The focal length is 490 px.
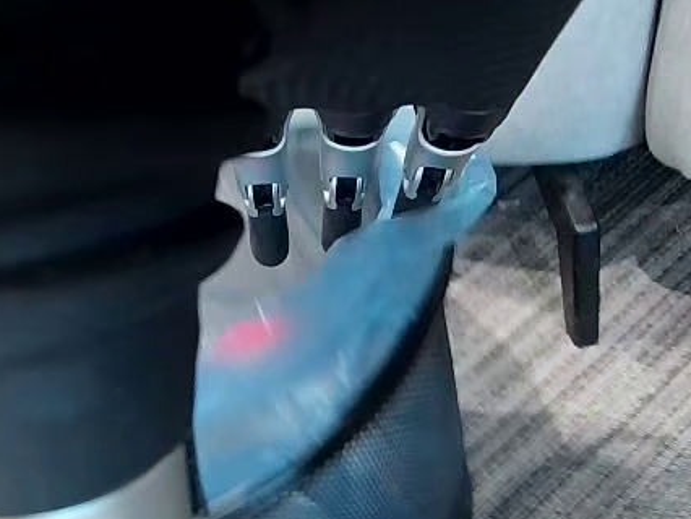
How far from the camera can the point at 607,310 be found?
40.8 cm

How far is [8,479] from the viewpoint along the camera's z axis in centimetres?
5.9

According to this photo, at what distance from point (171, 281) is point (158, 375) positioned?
0.01 metres

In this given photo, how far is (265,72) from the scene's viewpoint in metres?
0.06

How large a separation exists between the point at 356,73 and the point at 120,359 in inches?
1.85

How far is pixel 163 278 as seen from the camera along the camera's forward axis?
59 mm

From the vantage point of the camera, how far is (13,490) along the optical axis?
60mm

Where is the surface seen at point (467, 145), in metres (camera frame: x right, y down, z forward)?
(0.031, -0.029, 0.128)

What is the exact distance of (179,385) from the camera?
0.222ft

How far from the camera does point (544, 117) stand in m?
0.30

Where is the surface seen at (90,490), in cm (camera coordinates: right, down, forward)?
(-3.5, 3.2, 6.4)

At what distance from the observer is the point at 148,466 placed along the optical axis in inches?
2.70

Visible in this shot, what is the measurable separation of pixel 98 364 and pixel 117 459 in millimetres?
16

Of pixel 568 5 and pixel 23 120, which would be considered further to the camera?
pixel 568 5

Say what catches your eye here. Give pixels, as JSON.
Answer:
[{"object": "red cap", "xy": [244, 339]}]

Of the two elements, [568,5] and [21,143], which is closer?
[21,143]
